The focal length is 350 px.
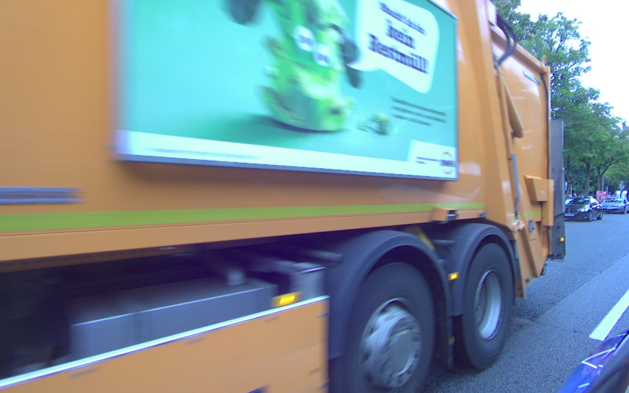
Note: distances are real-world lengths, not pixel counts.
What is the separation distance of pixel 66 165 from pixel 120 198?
0.72 ft

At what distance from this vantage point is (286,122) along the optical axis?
1440 mm

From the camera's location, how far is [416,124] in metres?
2.28

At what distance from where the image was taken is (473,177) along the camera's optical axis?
9.87 feet

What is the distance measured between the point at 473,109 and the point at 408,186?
1.06m

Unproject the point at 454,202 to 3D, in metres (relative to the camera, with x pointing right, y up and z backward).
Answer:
(1.09, -0.04, -2.67)

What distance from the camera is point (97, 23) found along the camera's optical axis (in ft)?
3.38

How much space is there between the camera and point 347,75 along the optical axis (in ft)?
4.88

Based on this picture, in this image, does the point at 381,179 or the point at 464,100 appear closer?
the point at 381,179

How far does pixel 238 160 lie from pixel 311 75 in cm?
46

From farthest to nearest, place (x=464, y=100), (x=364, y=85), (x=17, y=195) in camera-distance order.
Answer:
(x=464, y=100) → (x=364, y=85) → (x=17, y=195)

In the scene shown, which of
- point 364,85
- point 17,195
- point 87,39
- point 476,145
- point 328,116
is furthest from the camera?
point 476,145

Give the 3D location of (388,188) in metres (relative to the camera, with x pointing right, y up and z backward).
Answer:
(0.46, 0.05, -2.16)

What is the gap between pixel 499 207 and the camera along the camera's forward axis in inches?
131

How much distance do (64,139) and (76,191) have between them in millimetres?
171

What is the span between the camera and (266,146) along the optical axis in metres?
1.56

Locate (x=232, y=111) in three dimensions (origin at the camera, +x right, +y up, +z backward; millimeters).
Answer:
(-281, 281, -1181)

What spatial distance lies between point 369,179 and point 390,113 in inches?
20.5

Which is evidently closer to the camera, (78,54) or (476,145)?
(78,54)

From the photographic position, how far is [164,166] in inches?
52.8

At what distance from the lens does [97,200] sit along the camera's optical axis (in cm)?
113

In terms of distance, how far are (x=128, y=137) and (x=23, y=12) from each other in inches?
17.7

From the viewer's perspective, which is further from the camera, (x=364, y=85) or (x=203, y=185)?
(x=364, y=85)
